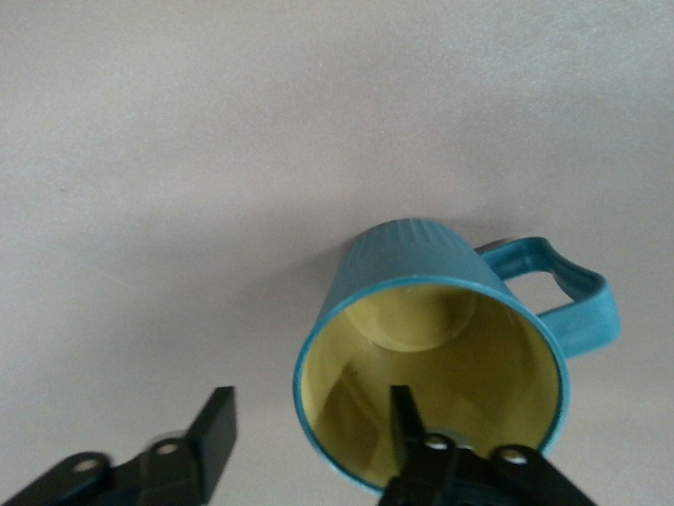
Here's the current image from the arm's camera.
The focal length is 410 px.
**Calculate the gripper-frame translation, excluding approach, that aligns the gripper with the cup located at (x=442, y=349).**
2.5 inches right and 0.3 inches up

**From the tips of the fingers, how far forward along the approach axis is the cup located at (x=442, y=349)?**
~1.5 inches

